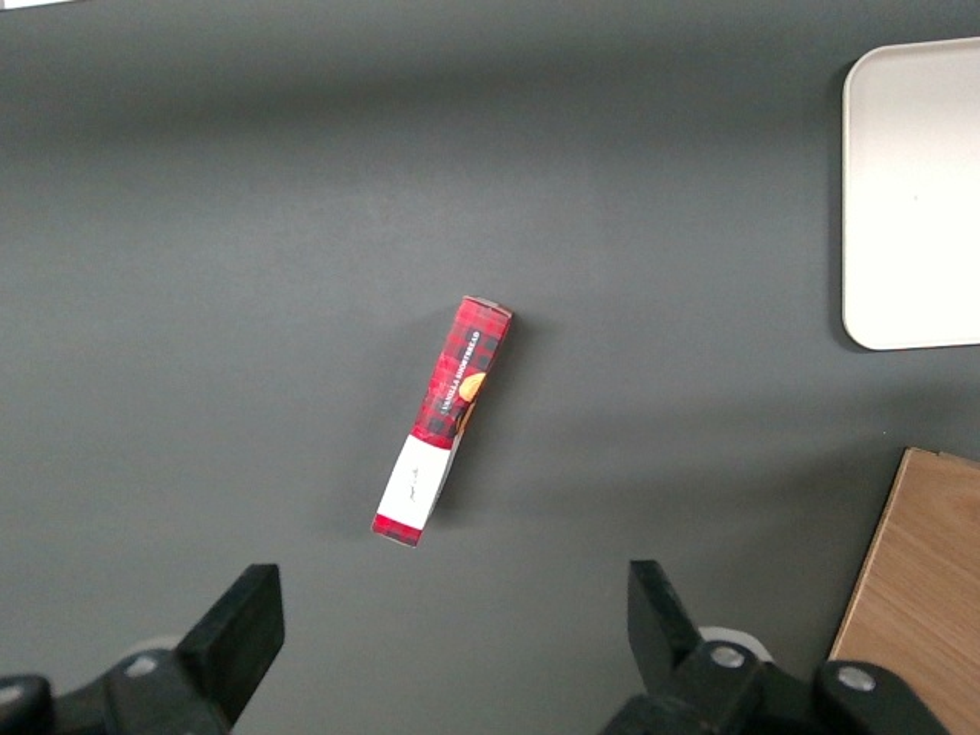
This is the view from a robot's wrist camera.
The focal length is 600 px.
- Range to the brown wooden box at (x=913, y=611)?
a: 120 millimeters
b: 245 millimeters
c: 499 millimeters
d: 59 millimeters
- c: 499 millimeters
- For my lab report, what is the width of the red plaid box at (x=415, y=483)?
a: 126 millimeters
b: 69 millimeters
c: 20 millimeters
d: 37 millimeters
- d: 37 millimeters
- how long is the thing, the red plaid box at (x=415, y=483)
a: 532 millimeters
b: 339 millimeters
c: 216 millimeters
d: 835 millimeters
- c: 216 millimeters
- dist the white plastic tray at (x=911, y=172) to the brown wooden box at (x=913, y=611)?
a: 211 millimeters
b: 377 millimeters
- b: 377 millimeters
